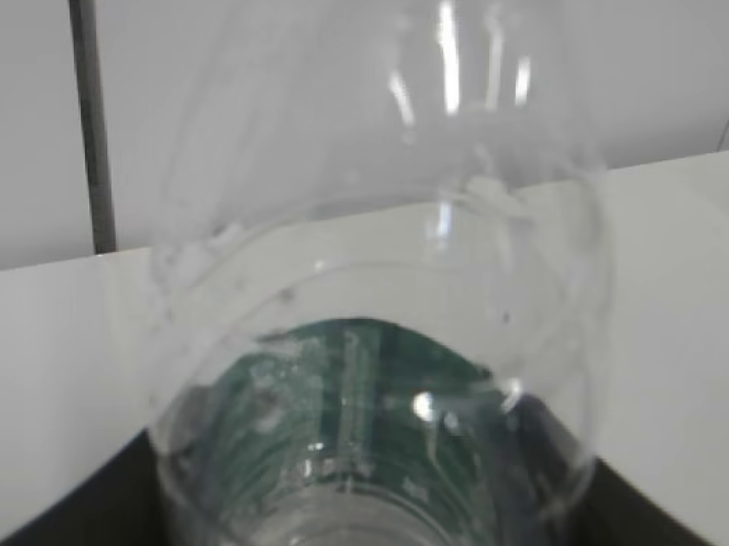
camera depth of point x=31, y=9 = 224mm.
camera depth of point x=77, y=397 = 214mm.
camera depth of point x=616, y=453 = 223mm.
camera depth of point x=700, y=213 = 373mm.
camera depth of point x=693, y=248 = 340mm.
